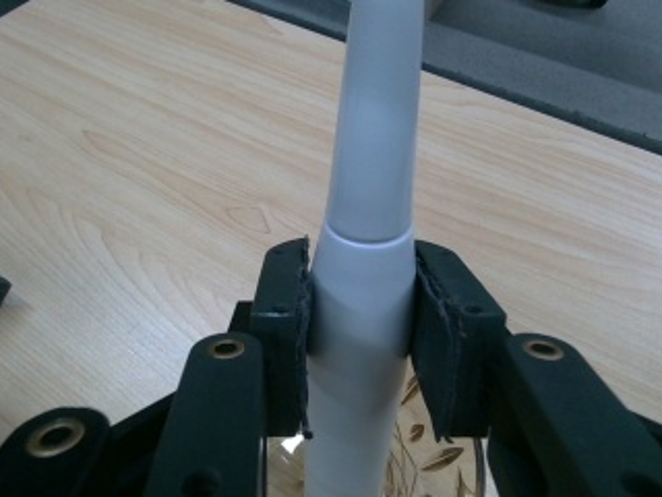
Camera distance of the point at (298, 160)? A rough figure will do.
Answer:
29 cm.
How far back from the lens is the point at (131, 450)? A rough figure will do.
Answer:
Looks like 6 cm.
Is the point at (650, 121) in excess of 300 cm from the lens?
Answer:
No.
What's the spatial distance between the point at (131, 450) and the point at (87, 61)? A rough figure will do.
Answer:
Straight line: 36 cm.
